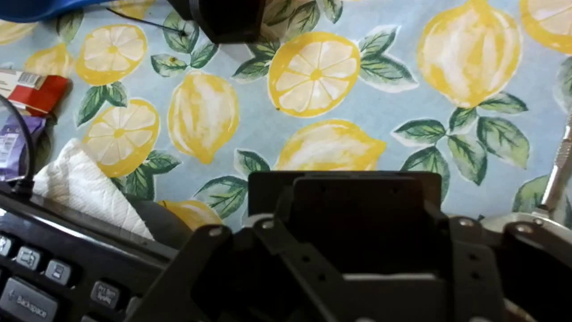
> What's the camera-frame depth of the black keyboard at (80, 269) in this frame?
approx. 153 millimeters
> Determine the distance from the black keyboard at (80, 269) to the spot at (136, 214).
approx. 34 millimeters
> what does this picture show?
it's a view past a dark gripper of a table with a patterned cloth and some everyday items around the edges.
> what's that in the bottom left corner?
it's part of a black keyboard.
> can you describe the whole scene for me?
a black gripper reaches in from the bottom over a light blue tablecloth printed with yellow lemons and green leaves. on the left there's part of a black keyboard, a crumpled white tissue and a couple of small packets. a dark object and a bit of blue sit at the top edge, and something shiny and metallic is on the right.
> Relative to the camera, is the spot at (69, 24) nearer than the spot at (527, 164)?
no
